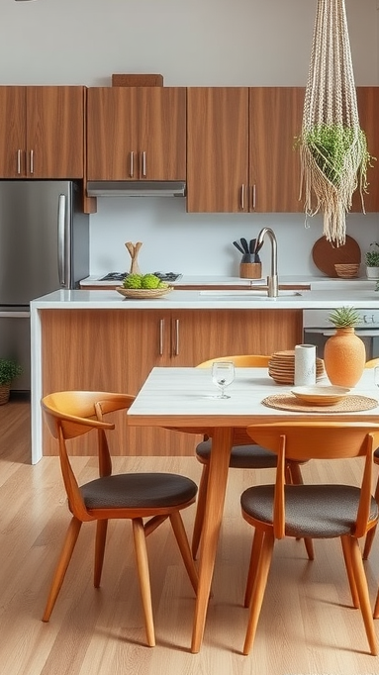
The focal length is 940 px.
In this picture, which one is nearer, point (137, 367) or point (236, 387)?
point (236, 387)

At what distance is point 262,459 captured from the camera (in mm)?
3575

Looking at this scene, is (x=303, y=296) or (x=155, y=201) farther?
(x=155, y=201)

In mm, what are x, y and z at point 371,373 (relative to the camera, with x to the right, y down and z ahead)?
(715, 141, 3707)

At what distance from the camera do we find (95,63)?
7.12 metres

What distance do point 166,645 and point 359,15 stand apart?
5.43 metres

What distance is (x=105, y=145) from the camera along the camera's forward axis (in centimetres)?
667

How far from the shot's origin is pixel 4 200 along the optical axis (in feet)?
22.1

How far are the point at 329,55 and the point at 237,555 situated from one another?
193 centimetres

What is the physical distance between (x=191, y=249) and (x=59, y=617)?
438 cm

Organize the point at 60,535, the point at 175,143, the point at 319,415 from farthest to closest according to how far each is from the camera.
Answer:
the point at 175,143 > the point at 60,535 > the point at 319,415

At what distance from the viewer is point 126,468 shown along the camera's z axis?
4986mm

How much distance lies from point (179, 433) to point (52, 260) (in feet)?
6.75

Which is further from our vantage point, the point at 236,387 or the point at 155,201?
the point at 155,201

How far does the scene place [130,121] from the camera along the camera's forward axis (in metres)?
6.65

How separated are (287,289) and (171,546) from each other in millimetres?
3006

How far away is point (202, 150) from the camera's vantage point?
6635mm

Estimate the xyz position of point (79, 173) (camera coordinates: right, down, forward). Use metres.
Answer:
(-0.79, -1.17, 6.71)

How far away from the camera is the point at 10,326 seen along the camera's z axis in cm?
689

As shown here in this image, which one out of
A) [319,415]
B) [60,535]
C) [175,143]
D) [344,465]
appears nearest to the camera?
[319,415]

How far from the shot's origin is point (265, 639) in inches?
118

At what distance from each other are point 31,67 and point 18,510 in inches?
160

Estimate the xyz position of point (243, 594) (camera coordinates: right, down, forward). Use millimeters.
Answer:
(192, 900, 3370)
